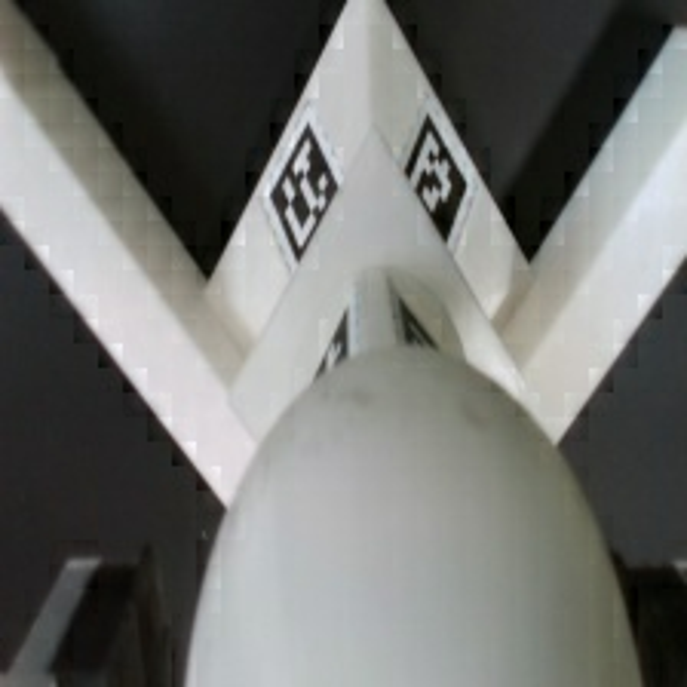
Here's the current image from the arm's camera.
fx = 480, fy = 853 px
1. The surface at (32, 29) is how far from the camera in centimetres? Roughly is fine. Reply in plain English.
Seen from the camera, the surface at (32, 29) lies at a depth of 17 centimeters.
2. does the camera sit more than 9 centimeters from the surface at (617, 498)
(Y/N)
Y.
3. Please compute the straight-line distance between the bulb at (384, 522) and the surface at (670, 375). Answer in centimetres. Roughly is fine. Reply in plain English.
The distance of the bulb at (384, 522) from the surface at (670, 375) is about 19 centimeters.
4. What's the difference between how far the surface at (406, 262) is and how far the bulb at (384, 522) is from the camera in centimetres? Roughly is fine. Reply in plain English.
The camera's distance to the surface at (406, 262) is greater than its distance to the bulb at (384, 522) by 7 centimeters.
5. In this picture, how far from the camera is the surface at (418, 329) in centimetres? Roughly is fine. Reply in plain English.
In camera coordinates, the surface at (418, 329) has a depth of 11 centimeters.
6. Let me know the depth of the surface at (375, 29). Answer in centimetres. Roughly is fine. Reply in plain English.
The depth at the surface at (375, 29) is 16 centimeters.
